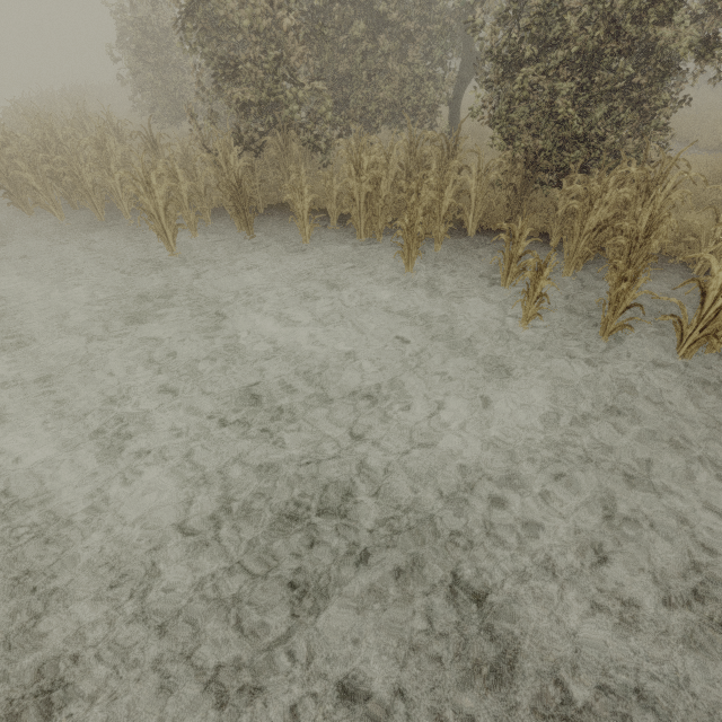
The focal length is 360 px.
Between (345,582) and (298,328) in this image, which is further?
(298,328)

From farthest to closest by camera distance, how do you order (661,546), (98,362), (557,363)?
1. (98,362)
2. (557,363)
3. (661,546)

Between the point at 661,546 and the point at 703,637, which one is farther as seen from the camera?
the point at 661,546

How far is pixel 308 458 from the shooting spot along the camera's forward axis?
3.89 m

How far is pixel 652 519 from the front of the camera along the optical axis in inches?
128

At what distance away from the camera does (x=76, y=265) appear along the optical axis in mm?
7555

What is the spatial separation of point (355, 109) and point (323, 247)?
484 centimetres

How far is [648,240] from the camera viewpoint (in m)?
5.03

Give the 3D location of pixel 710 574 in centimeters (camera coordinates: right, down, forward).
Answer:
(281, 172, 291)

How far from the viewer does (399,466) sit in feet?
12.4

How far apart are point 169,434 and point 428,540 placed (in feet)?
10.1

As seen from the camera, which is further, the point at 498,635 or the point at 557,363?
the point at 557,363

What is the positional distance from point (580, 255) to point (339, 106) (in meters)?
9.45

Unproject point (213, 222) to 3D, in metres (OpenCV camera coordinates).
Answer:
(-3.69, -3.47, 9.05)

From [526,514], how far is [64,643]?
389 cm

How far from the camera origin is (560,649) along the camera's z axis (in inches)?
102

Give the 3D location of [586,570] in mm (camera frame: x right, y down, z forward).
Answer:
(1853, 1723, 2973)

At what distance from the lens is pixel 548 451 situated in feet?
12.6

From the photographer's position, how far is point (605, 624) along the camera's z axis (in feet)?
8.84

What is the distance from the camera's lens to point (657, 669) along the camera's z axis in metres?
2.49

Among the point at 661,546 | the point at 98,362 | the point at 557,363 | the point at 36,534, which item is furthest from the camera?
the point at 98,362

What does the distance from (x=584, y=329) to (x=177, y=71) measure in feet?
54.6
